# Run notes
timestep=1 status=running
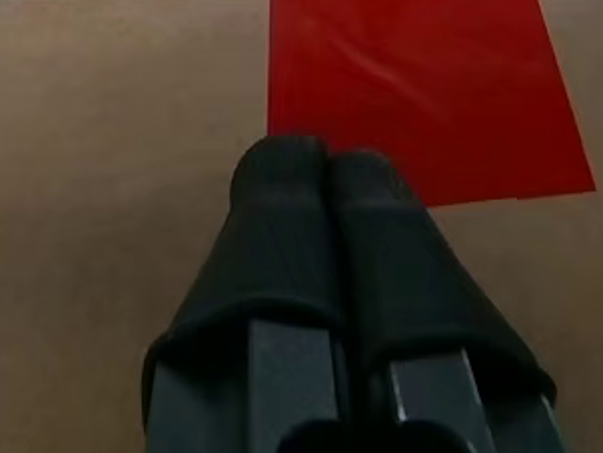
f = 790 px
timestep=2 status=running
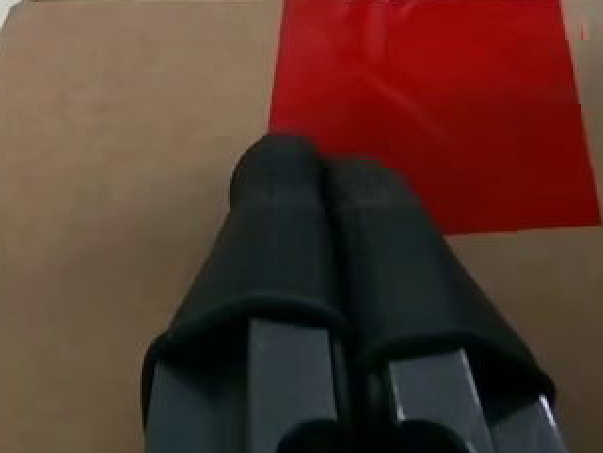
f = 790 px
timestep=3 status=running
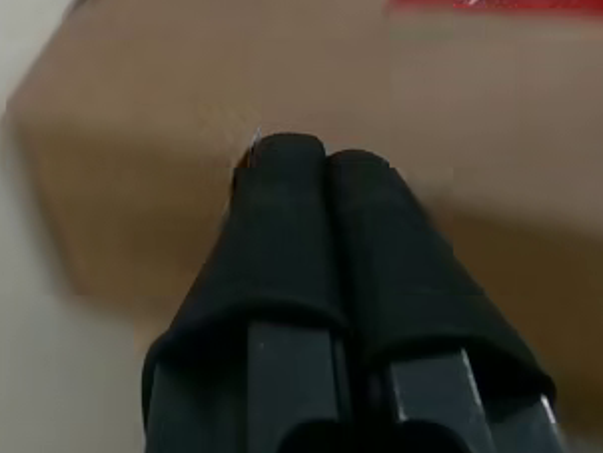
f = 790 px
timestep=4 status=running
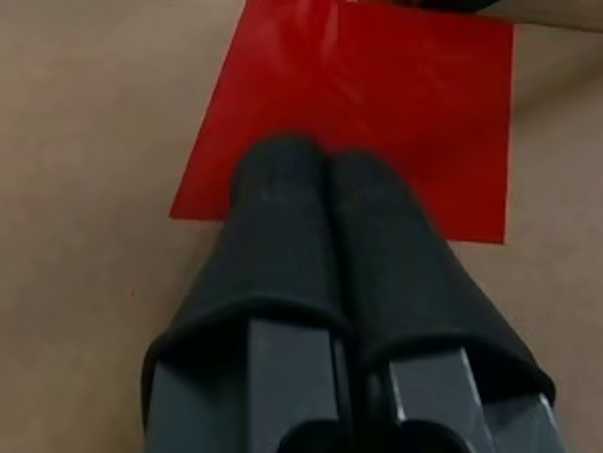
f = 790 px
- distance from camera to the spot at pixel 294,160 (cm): 9.5
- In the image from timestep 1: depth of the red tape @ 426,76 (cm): 12.1
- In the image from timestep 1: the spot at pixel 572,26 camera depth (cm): 12.4
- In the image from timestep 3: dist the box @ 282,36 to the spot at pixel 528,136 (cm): 4.1
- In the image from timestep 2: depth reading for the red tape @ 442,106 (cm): 11.6
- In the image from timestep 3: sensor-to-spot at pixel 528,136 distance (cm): 10.7
